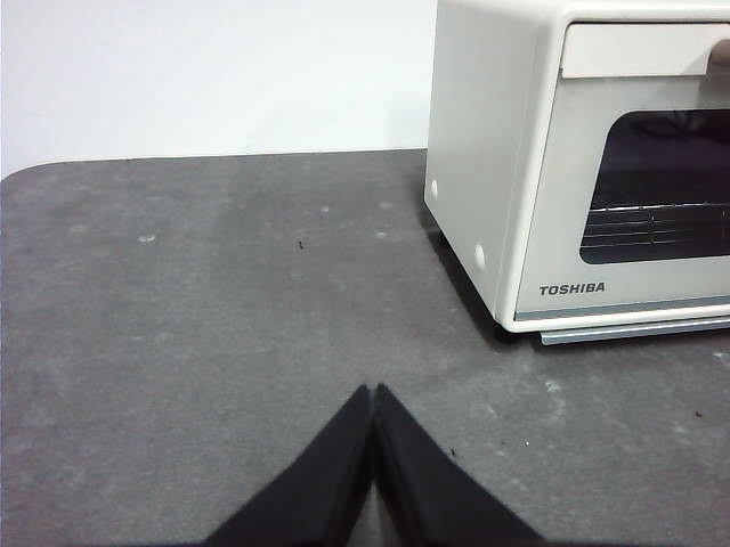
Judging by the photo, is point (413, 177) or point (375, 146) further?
point (375, 146)

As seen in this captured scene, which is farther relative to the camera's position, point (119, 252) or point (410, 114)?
point (410, 114)

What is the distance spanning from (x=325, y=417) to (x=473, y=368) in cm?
10.1

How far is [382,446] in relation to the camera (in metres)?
0.096

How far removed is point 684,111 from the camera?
0.264 meters

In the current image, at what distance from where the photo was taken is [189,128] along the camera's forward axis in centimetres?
67.3

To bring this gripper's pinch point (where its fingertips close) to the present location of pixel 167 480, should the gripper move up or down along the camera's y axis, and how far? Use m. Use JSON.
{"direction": "down", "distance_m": 0.073}

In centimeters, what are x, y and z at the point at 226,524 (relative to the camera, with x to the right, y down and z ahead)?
(-2.0, 3.5, 7.2)

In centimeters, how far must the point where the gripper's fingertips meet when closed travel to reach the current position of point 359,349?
22.7

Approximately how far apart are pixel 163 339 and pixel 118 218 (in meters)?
0.231

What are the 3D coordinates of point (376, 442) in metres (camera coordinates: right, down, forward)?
(0.001, 0.035, 0.107)

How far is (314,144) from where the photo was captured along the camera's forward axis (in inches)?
27.98

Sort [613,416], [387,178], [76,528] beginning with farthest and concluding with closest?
[387,178], [613,416], [76,528]

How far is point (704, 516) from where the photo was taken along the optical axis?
243 millimetres

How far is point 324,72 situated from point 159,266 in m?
0.356

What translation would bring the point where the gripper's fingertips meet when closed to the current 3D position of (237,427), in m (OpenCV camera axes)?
(-0.076, 0.056, 0.164)

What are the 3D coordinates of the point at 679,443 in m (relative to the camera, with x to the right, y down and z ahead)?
(0.165, 0.092, 0.281)

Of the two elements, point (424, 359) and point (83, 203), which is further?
point (83, 203)

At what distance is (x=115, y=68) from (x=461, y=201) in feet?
1.597

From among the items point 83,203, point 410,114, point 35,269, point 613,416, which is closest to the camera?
point 613,416

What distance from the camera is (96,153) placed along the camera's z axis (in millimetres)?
670

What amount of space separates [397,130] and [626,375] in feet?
1.607

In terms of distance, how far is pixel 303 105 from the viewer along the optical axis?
681 millimetres

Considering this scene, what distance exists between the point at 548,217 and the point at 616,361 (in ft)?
0.403

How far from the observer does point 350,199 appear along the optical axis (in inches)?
22.70

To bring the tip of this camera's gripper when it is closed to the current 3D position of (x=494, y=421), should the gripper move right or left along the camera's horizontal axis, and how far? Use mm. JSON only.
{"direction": "right", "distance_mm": 67}

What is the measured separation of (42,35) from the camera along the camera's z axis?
0.594 meters
